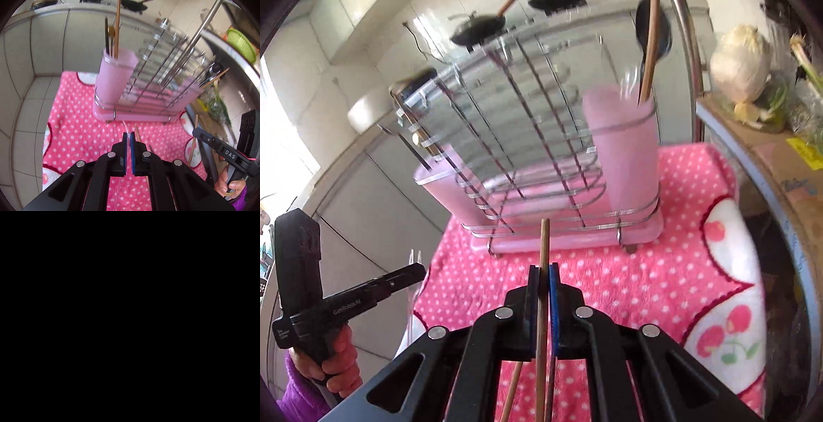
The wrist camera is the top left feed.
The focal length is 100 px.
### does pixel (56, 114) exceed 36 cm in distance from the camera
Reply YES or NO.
NO

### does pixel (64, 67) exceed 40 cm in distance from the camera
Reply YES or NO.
YES

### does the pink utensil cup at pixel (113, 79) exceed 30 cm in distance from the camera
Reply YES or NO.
NO

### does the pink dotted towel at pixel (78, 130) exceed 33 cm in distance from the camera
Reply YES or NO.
NO

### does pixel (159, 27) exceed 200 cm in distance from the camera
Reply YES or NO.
NO

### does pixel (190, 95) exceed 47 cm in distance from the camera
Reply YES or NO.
NO

